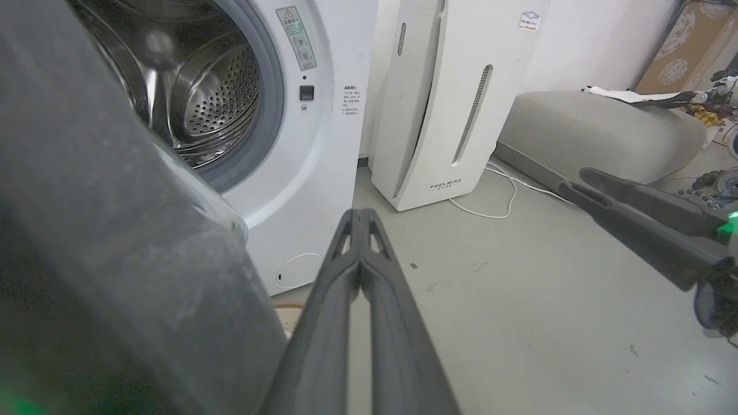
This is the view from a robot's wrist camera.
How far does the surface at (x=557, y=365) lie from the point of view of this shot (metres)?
0.623

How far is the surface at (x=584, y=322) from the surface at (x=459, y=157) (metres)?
0.575

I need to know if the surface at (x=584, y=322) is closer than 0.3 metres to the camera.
no

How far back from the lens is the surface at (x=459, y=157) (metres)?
0.901

